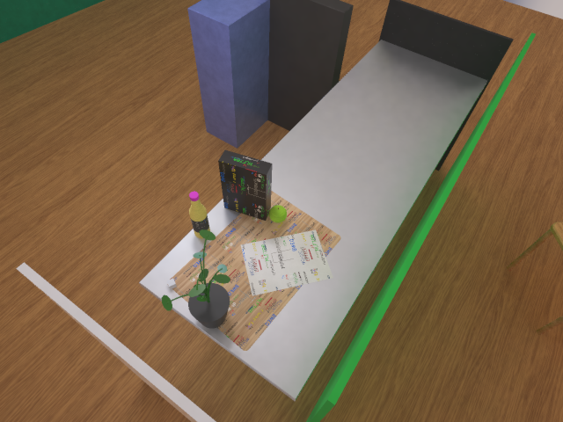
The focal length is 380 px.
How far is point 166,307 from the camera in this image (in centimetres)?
103.8

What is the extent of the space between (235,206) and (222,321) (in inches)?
18.20

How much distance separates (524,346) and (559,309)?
347mm

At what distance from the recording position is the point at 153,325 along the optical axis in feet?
6.56

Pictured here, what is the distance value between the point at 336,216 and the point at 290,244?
0.754 feet

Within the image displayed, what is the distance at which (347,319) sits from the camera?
2064mm

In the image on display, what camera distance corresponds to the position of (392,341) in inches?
78.96

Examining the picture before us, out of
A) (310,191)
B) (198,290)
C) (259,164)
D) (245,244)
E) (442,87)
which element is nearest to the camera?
(198,290)

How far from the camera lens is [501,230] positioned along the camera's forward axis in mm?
2445

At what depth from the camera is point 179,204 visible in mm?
2455

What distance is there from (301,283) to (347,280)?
169mm

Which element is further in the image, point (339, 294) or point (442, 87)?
point (442, 87)

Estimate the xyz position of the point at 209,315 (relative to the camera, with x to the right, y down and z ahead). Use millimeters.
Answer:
(-218, 316, 1167)

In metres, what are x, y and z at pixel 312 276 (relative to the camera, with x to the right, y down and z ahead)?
(0.112, 0.236, 1.383)

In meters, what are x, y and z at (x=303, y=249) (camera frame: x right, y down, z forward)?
(0.084, 0.144, 1.447)

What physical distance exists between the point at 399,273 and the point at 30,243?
214.7 centimetres

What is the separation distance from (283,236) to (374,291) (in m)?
0.93

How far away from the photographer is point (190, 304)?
118.3cm

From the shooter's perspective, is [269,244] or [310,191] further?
[310,191]

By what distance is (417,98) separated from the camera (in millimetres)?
2003

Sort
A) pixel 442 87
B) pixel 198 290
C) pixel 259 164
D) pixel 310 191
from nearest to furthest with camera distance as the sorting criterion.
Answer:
pixel 198 290
pixel 259 164
pixel 310 191
pixel 442 87

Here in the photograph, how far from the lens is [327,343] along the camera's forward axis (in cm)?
124.7
